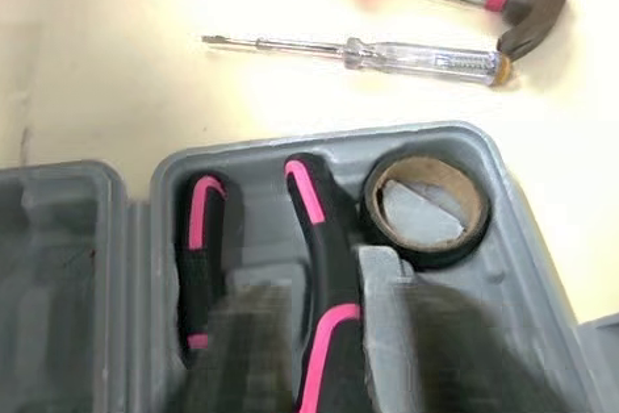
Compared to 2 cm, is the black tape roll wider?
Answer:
Yes
